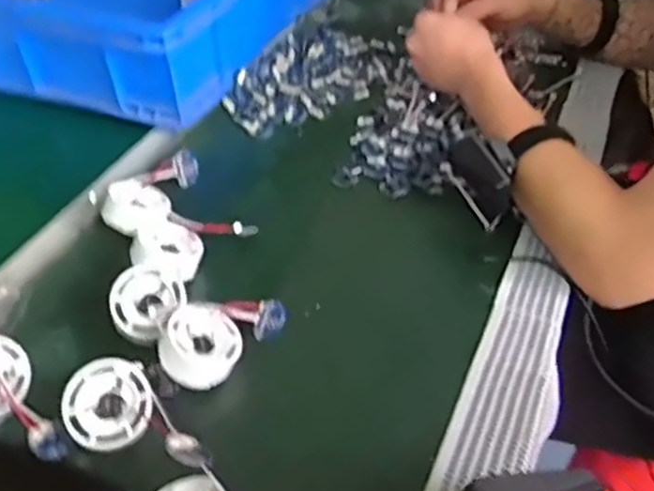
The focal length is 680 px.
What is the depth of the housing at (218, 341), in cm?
50.7
